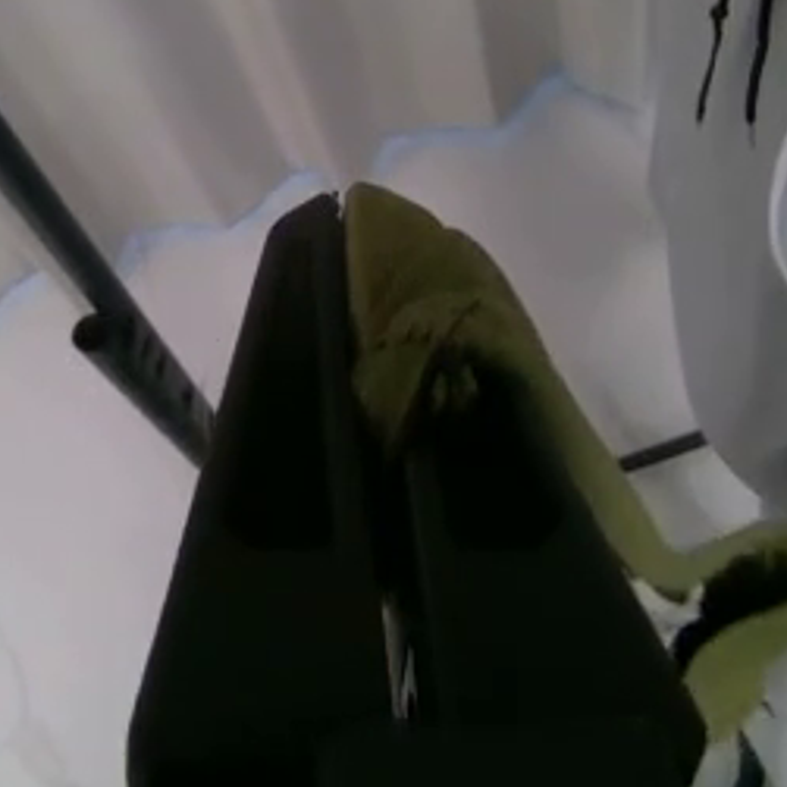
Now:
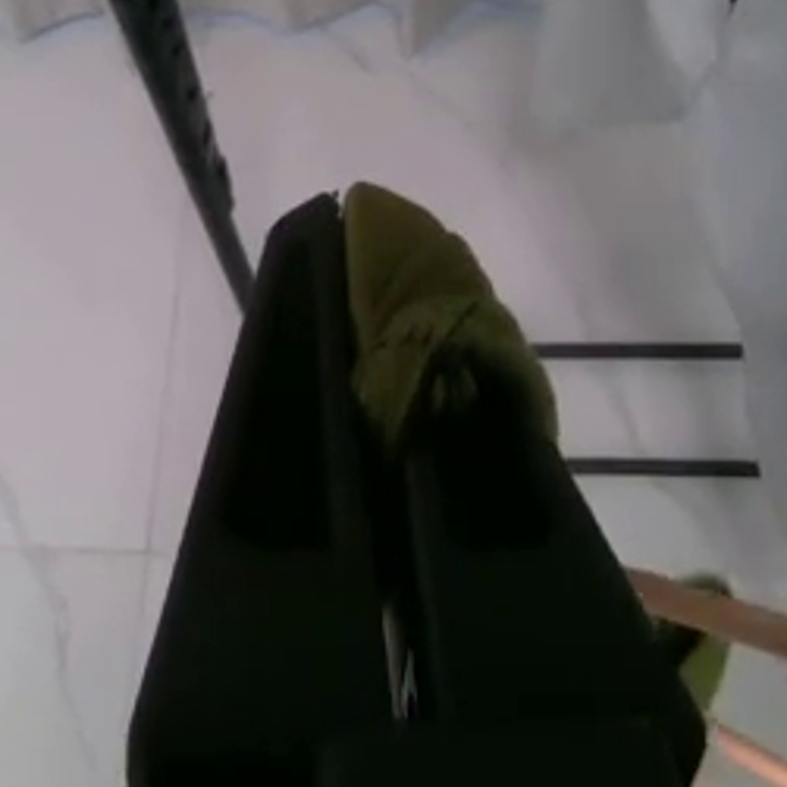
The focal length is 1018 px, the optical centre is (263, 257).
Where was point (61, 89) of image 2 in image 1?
[18, 361]
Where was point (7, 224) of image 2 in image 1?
[8, 520]
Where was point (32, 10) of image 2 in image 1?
out of view
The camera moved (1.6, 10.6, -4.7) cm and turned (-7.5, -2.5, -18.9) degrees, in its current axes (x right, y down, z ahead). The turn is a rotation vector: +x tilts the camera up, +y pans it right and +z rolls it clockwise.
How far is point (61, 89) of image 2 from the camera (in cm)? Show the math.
Same point in image 1: (18, 361)
Lens distortion: small
Without the rotation = (18, 361) rotated by (7.5, 2.5, 18.9) degrees = (65, 153)
Shift in y = 153 − 89 = 64 px
Pixels from centre = 153 − 257 = -104 px
Depth = (focal length × move down − pixels from centre × move ahead) ÷ shift = (1018 × 10.6 − (-104) × (-4.7)) ÷ 64 = (10790.8 − 488.8) ÷ 64 = 10302 ÷ 64 = 161.0 cm
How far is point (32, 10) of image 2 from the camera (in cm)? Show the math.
Same point in image 1: out of view, so can't triangulate
Depth ≈ 159.5 cm
